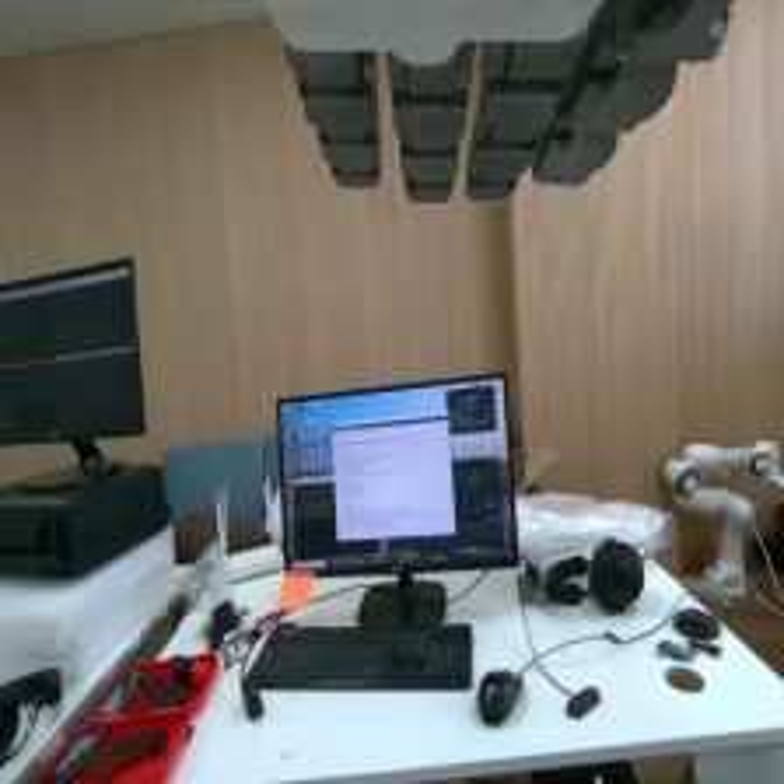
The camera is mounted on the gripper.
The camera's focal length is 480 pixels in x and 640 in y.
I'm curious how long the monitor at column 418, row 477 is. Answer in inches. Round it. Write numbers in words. twenty-one inches
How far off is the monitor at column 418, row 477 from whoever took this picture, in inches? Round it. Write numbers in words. forty-three inches
